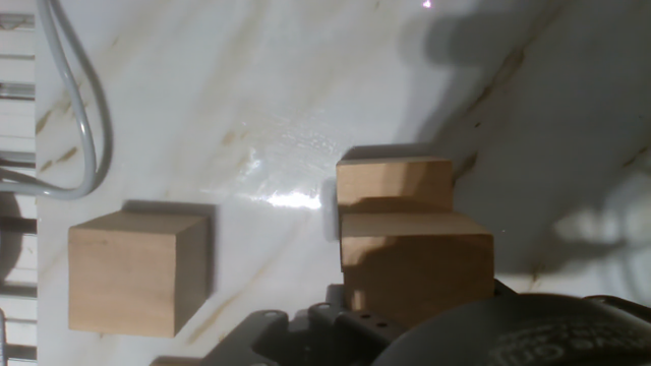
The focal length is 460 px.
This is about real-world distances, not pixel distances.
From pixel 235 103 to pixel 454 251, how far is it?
0.173m

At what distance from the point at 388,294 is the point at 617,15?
0.748 feet

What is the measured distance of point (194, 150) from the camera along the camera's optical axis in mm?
287

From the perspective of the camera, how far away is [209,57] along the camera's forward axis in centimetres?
28.2

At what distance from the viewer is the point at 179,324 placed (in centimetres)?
24.5

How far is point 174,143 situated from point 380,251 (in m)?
0.173

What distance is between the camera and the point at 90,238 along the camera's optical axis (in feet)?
0.770

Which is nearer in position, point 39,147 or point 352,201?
point 352,201

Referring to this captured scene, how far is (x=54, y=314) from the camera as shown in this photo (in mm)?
298

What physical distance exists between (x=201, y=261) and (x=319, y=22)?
16.2cm

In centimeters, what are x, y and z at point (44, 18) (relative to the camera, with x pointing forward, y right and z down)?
(28.3, -17.7, -10.2)

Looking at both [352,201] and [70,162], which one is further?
[70,162]

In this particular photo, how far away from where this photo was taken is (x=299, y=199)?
0.943ft

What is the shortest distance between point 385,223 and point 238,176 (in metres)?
0.127

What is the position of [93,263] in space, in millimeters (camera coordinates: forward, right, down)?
(235, -122, 40)

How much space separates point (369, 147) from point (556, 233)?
0.415 ft

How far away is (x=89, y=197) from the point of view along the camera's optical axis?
0.958 feet

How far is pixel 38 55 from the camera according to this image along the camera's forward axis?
0.285m

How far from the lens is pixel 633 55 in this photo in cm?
27.4

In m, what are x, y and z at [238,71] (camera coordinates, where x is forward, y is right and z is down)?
(0.282, -0.057, -0.069)
